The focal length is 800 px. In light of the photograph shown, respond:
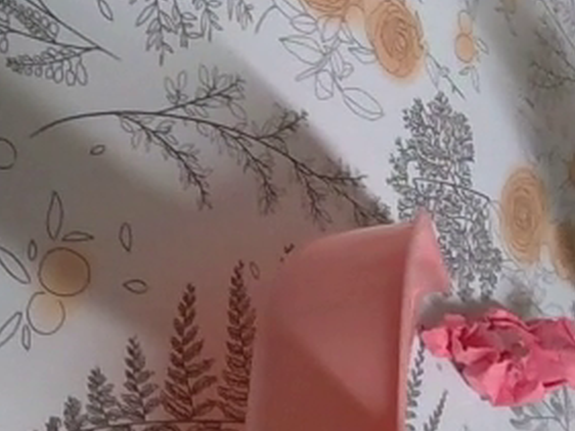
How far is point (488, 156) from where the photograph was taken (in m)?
0.312

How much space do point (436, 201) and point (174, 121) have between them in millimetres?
118

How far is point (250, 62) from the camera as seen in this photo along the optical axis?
0.224m

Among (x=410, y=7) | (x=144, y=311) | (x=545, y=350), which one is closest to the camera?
(x=144, y=311)

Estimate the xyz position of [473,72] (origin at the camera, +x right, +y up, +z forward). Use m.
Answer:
(0.072, 0.056, 0.307)

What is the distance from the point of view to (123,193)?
0.195 m

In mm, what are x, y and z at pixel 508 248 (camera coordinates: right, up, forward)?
(90, -13, 322)

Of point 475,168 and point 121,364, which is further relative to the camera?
point 475,168

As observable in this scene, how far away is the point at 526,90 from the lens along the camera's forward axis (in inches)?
13.21

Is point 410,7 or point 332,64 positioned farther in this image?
point 410,7

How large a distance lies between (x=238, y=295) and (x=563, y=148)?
20.2 centimetres

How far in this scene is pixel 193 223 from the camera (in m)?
0.210

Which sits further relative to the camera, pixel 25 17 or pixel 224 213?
pixel 224 213

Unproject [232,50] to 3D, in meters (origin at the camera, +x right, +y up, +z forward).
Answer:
(-0.015, 0.046, 0.219)

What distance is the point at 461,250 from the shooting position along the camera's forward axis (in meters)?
0.298

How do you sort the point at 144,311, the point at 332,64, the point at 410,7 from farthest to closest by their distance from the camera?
the point at 410,7 → the point at 332,64 → the point at 144,311

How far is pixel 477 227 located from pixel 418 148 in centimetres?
4.8

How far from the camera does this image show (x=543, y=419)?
34.1 centimetres

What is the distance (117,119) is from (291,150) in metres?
0.059

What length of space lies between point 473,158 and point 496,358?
0.250ft

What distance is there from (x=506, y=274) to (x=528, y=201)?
0.119 feet

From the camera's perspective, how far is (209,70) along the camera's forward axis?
214 millimetres

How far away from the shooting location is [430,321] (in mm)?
283
